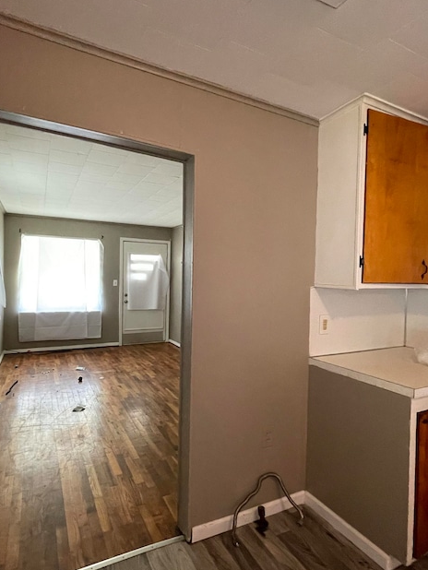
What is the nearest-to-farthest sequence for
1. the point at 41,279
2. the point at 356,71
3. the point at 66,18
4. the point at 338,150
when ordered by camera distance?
the point at 66,18
the point at 356,71
the point at 338,150
the point at 41,279

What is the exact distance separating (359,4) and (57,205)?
14.2ft

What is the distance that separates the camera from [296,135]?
1.90 meters

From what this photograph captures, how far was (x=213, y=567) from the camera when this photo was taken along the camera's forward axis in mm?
1494

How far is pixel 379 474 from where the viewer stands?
1610 millimetres

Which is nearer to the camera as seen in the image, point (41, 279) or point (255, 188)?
point (255, 188)

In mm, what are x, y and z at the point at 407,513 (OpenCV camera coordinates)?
(869, 1040, 1511)

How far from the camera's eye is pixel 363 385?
5.59 ft

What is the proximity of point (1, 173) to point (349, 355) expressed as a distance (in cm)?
358

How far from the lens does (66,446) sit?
244cm

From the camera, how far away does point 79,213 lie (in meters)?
5.01

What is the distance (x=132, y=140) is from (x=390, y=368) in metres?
1.82

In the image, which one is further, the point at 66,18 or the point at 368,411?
the point at 368,411

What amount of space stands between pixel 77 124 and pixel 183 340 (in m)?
1.15

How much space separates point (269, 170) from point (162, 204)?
8.94 feet

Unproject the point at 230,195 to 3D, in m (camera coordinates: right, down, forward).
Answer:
(0.08, -0.48, 1.68)

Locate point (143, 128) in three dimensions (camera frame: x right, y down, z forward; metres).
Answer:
(-0.34, -0.74, 1.43)

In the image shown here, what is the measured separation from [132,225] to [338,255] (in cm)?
491

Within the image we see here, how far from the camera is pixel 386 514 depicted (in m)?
1.58

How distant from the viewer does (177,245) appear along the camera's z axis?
20.6 feet

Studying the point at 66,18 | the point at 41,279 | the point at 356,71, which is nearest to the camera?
the point at 66,18

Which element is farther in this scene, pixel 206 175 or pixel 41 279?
pixel 41 279

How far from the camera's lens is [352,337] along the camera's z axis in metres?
2.18
